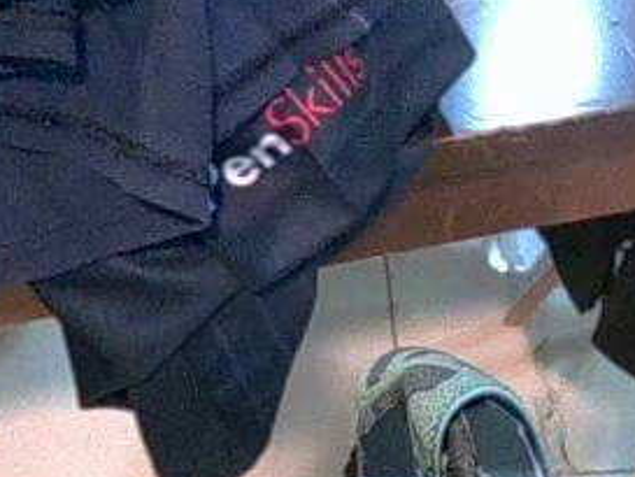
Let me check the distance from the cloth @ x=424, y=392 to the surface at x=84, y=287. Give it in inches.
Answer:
9.6
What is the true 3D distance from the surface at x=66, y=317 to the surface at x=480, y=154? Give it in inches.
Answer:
6.8
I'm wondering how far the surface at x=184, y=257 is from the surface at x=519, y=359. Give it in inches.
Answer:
31.5
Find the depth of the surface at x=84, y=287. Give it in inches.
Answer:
12.9
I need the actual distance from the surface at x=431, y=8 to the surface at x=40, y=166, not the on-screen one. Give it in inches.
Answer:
6.2
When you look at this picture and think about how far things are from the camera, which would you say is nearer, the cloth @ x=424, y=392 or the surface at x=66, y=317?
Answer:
cloth @ x=424, y=392
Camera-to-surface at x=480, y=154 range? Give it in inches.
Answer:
14.9
